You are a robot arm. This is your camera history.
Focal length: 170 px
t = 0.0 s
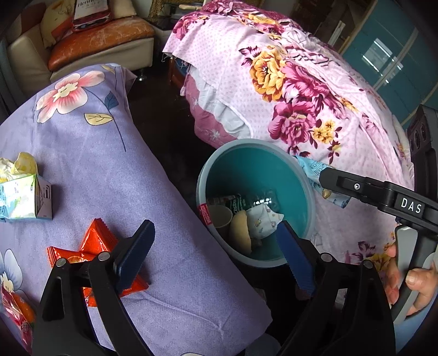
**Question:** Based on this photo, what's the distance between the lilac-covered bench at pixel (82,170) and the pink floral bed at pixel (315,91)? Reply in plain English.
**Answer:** About 42.4 cm, straight-line.

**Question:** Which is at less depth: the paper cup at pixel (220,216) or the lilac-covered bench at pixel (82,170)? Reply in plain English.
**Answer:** That's the lilac-covered bench.

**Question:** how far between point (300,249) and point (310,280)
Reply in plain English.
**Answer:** About 1.9 cm, straight-line.

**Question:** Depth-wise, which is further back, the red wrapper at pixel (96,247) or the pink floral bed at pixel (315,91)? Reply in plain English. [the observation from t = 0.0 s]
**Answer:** The pink floral bed is farther.

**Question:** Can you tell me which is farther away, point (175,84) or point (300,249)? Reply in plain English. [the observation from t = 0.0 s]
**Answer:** The more distant is point (175,84).

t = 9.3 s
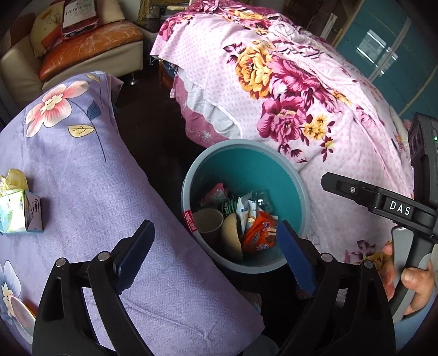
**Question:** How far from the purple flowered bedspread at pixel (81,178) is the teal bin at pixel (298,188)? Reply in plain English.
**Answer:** About 36.5 cm.

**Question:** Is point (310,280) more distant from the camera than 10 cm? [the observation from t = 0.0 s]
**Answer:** No.

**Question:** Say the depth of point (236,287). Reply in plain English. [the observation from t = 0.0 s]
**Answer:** Close to 16.1 cm.

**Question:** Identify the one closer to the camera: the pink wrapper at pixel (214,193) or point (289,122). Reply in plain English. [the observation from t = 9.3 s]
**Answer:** point (289,122)

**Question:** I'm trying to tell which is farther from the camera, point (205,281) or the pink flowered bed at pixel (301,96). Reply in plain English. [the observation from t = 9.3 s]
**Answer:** Farther: the pink flowered bed at pixel (301,96)

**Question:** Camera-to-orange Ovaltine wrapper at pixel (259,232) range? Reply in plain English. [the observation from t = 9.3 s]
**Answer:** Estimated at 31.5 cm.

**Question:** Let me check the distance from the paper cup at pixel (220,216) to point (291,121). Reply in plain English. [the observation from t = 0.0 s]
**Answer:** They're about 25.3 cm apart.

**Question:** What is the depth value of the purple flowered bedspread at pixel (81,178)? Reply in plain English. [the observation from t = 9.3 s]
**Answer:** About 16.3 cm from the camera.

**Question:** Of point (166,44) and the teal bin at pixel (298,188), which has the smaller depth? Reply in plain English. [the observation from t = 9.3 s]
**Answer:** The closer one is the teal bin at pixel (298,188).

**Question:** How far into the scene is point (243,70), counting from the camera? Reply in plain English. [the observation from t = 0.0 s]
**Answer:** 34.5 cm.

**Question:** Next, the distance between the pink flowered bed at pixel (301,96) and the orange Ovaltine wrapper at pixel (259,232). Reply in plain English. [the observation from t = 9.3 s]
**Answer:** roughly 27.8 cm

